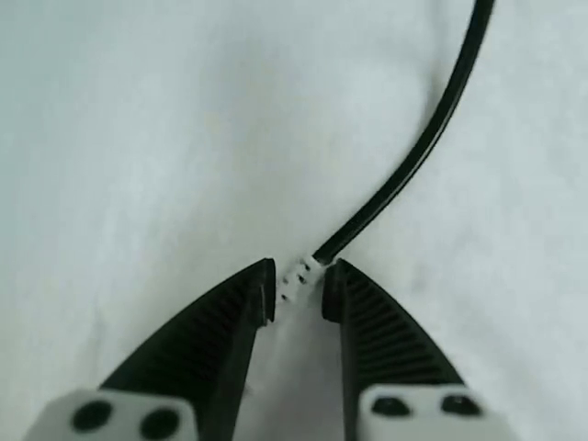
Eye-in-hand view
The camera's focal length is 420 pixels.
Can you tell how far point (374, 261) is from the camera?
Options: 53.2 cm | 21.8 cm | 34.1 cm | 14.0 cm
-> 14.0 cm
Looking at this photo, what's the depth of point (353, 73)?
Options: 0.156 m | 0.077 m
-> 0.156 m
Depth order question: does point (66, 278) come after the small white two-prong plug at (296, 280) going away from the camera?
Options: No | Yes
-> Yes
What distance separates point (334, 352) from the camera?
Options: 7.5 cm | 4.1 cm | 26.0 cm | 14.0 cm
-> 14.0 cm
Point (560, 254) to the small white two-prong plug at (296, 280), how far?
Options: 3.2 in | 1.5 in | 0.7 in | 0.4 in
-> 3.2 in
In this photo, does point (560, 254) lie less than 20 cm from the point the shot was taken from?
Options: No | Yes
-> Yes
